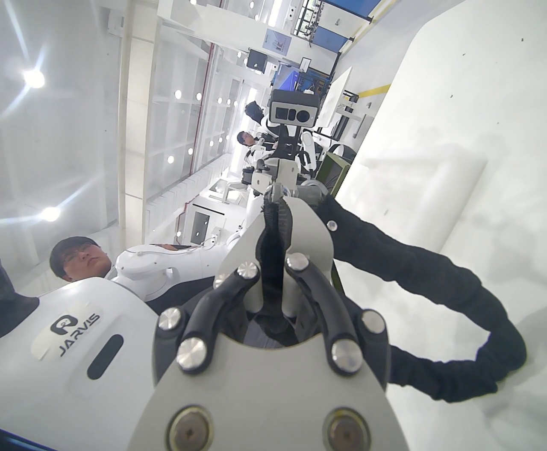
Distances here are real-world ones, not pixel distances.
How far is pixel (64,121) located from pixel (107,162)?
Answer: The direct distance between pixel (64,121) and pixel (107,162) works out to 89 centimeters.
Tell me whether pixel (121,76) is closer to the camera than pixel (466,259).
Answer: no
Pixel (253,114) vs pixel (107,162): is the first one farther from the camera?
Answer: no
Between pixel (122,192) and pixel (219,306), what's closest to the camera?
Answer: Between pixel (122,192) and pixel (219,306), the one that comes first in depth is pixel (219,306).
